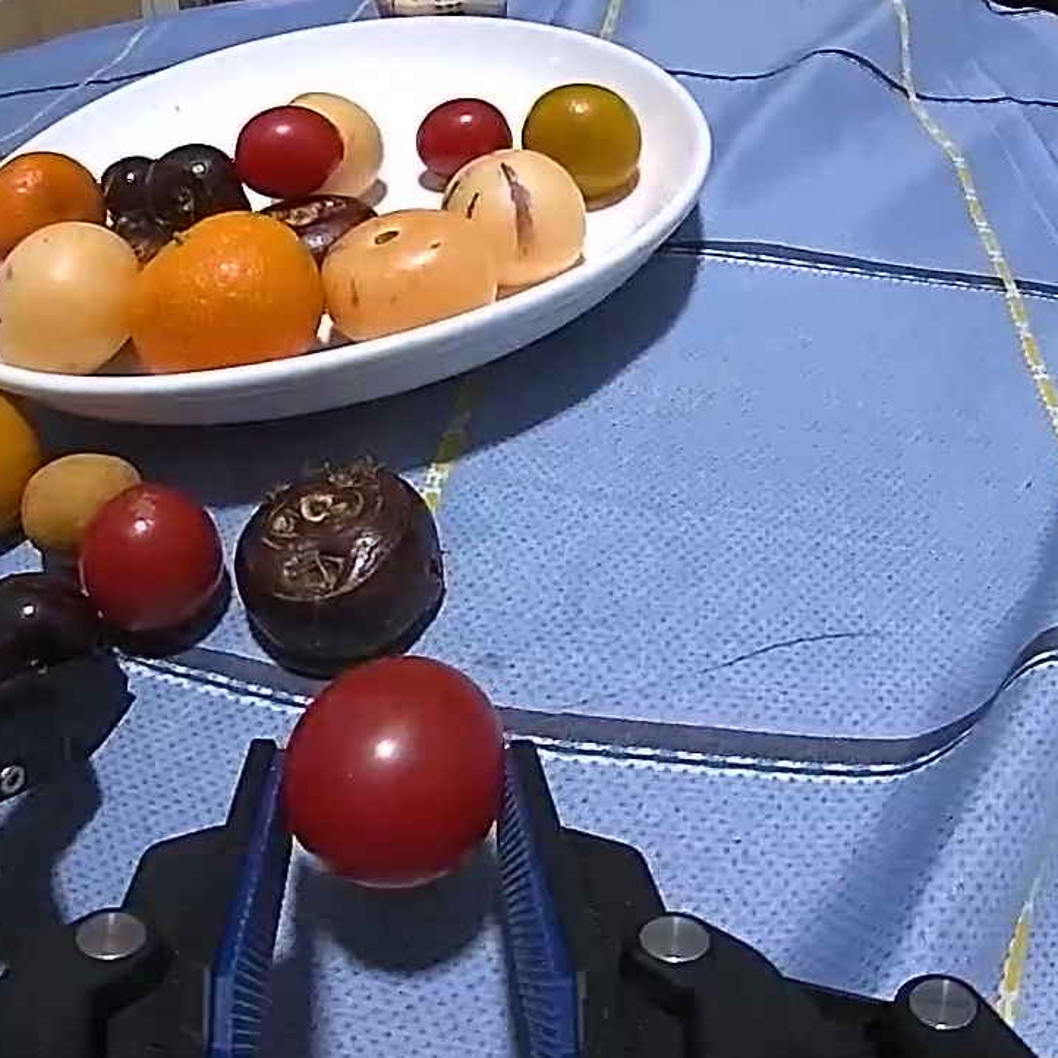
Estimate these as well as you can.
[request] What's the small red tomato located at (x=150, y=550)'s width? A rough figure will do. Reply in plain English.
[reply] The small red tomato located at (x=150, y=550): about 0.03 metres.
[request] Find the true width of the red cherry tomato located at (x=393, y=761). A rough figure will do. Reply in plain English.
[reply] Something like 0.03 metres.
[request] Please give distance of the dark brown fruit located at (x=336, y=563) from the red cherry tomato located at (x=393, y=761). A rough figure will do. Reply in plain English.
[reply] Estimated: 0.07 metres.
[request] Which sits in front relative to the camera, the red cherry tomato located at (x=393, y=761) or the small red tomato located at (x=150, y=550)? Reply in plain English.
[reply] The red cherry tomato is nearer the lens.
